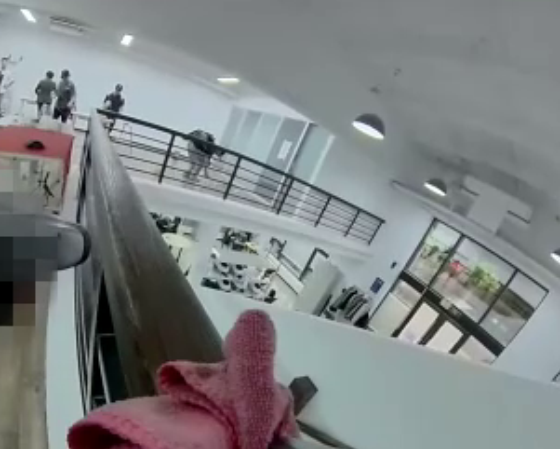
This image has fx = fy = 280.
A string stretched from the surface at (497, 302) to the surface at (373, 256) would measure 9.7 ft.
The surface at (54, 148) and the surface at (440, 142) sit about 17.4 ft from each other.
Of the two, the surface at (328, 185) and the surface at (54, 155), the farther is the surface at (328, 185).
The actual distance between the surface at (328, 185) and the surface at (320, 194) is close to 0.8 ft.
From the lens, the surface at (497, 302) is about 15.4 ft away.
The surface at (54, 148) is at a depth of 4.7 ft.
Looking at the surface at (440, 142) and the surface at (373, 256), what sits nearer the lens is the surface at (440, 142).
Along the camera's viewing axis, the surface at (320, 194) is 18.0 ft out.
